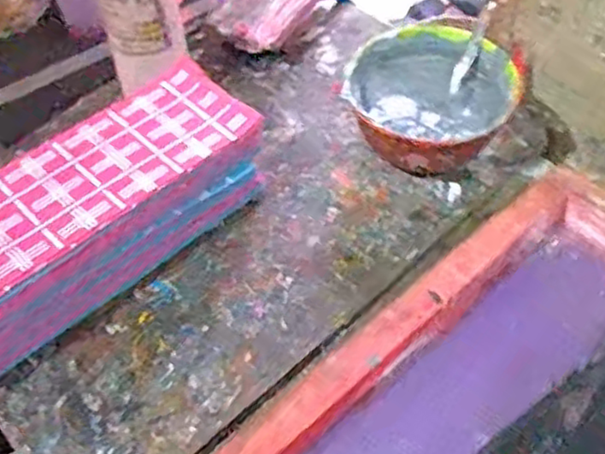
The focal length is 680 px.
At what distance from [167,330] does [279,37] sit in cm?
40.4

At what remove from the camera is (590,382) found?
1.848 ft

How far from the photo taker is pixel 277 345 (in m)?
0.607

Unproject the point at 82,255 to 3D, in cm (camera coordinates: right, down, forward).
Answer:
(-19.0, 2.5, 59.2)

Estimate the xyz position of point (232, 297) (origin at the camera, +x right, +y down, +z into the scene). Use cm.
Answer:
(-6.7, 6.8, 64.2)

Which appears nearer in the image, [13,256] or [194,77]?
[13,256]

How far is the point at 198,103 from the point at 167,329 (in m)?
0.224

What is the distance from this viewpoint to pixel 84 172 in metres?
0.627

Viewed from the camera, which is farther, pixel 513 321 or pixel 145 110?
pixel 145 110

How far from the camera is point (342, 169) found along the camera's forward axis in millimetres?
753

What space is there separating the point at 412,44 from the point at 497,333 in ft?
1.091

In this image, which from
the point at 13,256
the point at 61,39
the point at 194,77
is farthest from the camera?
the point at 61,39

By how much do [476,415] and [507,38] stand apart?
0.490 metres

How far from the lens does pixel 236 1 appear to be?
2.923 ft

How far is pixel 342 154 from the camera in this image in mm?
765

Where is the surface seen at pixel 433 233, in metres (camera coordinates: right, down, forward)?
(0.132, 0.008, 0.691)

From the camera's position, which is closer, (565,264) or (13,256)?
(13,256)

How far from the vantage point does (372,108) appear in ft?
2.349

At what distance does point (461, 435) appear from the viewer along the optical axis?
1.769 feet

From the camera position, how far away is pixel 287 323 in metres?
0.620

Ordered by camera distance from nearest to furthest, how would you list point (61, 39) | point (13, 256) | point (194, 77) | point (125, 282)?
point (13, 256) → point (125, 282) → point (194, 77) → point (61, 39)

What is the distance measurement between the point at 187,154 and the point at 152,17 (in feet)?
0.560

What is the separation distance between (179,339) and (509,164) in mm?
398
